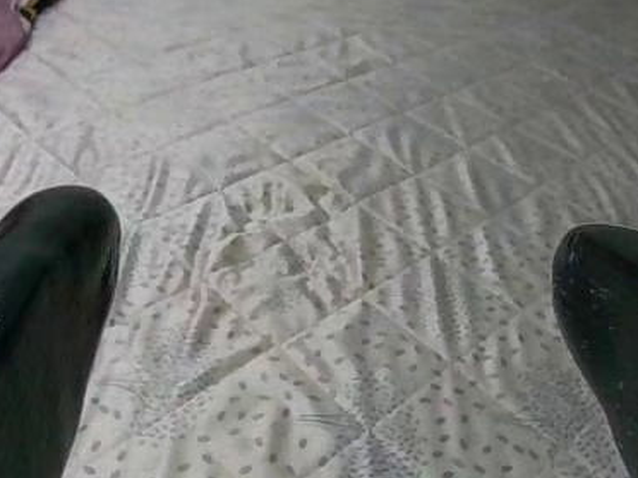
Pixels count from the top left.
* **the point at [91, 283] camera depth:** 9.0 centimetres.
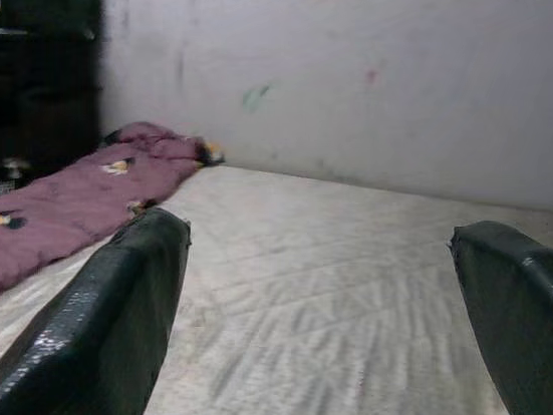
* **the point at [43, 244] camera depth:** 97.5 centimetres.
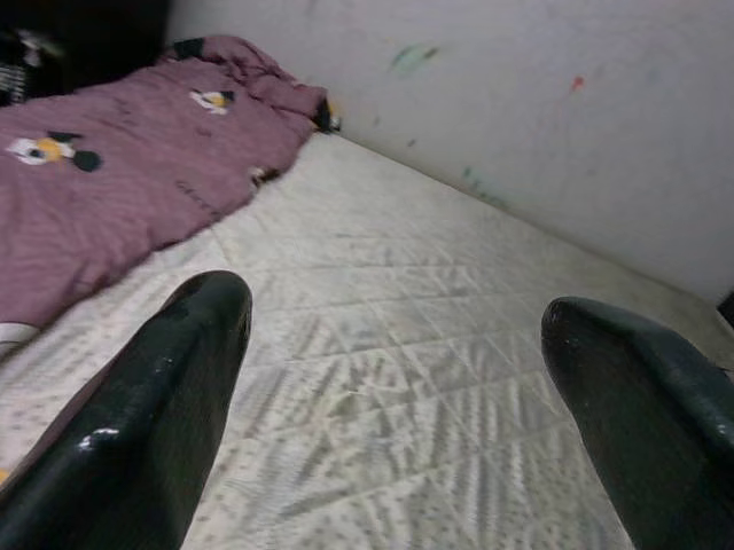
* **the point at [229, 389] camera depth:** 9.1 centimetres.
